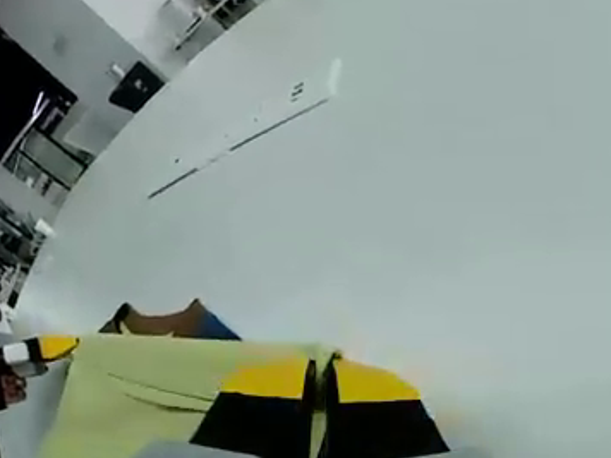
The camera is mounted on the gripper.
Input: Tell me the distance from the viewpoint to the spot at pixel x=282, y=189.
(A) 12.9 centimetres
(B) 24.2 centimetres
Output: (B)
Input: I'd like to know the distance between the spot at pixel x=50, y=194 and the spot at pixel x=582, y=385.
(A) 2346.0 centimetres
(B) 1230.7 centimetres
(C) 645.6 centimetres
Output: (C)
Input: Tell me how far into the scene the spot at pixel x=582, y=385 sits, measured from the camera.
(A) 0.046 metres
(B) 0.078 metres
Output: (B)
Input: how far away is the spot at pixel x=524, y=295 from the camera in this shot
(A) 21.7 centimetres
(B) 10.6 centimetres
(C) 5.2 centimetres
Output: (B)
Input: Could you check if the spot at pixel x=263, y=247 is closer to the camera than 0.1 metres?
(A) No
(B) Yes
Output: (A)
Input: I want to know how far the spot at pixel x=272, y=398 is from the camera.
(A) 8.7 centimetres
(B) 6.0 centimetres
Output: (A)
